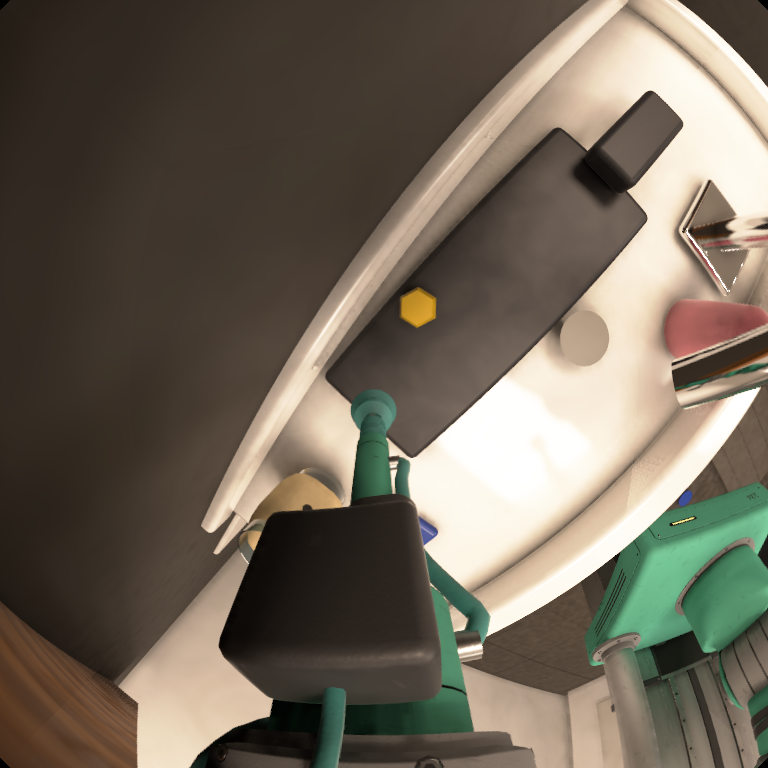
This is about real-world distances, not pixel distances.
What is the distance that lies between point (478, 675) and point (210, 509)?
8.101ft

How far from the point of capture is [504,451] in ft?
1.055

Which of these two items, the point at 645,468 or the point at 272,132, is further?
the point at 645,468

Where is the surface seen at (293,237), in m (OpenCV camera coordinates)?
(-0.046, -0.075, 0.150)

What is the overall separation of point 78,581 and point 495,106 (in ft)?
1.600

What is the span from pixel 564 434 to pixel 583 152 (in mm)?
288

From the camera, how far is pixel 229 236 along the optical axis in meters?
0.108

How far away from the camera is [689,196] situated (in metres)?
0.196

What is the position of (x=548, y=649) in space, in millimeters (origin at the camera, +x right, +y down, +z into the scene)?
(1111, 1794, 1455)

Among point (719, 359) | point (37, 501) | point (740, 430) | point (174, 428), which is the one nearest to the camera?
point (37, 501)

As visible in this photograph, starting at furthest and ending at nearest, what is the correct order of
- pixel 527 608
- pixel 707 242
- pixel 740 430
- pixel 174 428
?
pixel 740 430 > pixel 527 608 > pixel 707 242 > pixel 174 428

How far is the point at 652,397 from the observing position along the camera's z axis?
0.267 metres

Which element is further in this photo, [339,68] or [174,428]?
[174,428]

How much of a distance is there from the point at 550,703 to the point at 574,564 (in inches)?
120.74

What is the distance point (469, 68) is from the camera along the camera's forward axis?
0.131 m

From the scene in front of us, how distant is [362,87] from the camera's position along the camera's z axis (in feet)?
0.308

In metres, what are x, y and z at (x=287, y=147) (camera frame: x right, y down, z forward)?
(-0.036, -0.089, 0.095)

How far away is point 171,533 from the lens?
27.9cm

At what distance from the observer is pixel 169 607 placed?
590mm

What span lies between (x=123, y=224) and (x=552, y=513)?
0.429 m

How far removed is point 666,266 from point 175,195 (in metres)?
0.396

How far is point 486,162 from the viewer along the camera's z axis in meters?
0.250
